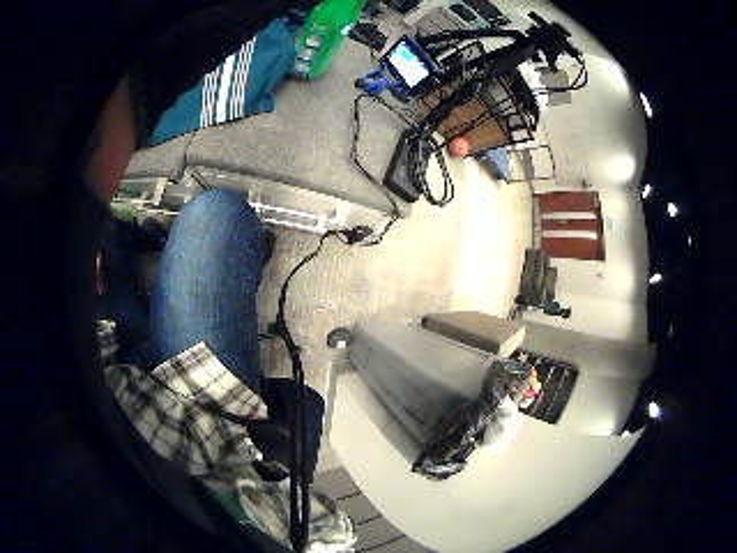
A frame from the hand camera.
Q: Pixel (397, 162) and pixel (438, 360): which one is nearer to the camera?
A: pixel (397, 162)
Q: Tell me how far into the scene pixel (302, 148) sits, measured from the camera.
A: 8.2 in
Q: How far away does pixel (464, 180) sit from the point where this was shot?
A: 55.2 in
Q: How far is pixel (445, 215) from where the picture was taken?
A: 50.1 in
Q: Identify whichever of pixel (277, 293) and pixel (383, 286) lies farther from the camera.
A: pixel (383, 286)
